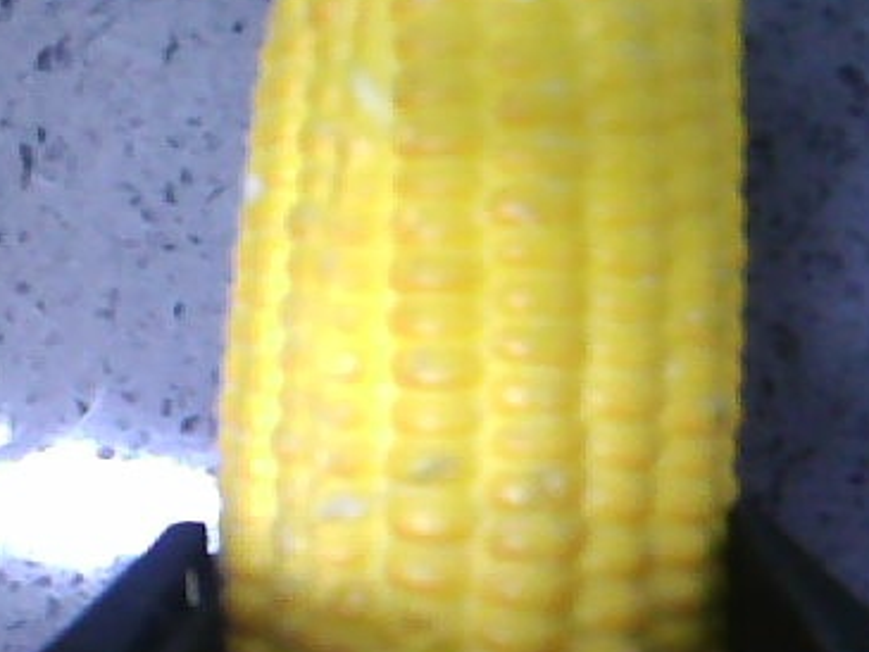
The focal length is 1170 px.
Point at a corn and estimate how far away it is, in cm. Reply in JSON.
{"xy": [484, 367], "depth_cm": 9.6}
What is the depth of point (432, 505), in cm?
9.6
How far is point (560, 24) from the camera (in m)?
0.10
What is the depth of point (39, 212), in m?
0.14
